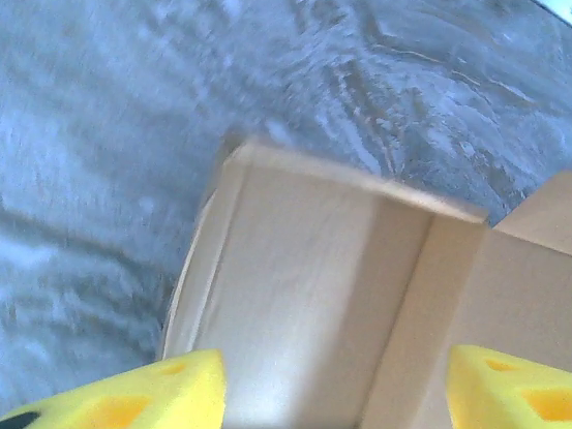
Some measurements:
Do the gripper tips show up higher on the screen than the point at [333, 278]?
No.

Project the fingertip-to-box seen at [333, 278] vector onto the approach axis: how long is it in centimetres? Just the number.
20.2

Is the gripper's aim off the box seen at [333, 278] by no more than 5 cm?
No.

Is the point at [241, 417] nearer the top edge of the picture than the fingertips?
No.

